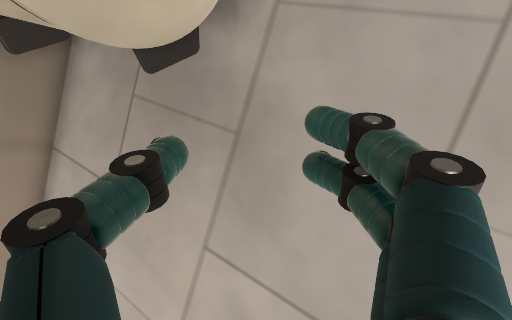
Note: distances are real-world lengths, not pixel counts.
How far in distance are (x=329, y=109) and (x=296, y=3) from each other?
0.224 meters

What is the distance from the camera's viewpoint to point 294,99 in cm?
28.7

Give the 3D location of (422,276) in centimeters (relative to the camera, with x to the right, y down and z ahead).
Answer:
(2.8, 2.0, 4.6)

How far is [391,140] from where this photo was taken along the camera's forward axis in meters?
0.087

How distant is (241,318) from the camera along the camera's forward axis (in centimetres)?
32.0

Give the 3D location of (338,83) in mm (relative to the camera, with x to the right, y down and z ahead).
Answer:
(80, -74, 265)

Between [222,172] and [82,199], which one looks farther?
[222,172]

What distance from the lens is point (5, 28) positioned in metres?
0.387

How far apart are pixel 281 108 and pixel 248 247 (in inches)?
6.35

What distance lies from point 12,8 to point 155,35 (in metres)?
0.099

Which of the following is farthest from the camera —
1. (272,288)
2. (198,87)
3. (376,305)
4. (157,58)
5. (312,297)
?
(198,87)

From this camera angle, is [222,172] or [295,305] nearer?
[295,305]

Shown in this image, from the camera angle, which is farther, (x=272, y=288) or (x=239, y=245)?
(x=239, y=245)

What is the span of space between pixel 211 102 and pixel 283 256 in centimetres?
20.0

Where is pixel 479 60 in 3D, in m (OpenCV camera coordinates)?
(0.173, -0.077, 0.212)

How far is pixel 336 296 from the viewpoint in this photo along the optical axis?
0.266m

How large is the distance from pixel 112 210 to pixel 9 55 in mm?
521

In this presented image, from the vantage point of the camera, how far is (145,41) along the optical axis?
0.227m

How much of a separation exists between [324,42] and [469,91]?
131 mm

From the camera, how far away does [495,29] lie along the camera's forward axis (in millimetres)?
208

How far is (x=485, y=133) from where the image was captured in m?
0.211

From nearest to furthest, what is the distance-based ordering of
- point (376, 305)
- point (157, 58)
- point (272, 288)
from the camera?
point (376, 305) < point (157, 58) < point (272, 288)

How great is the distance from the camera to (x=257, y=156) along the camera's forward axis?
12.16 inches
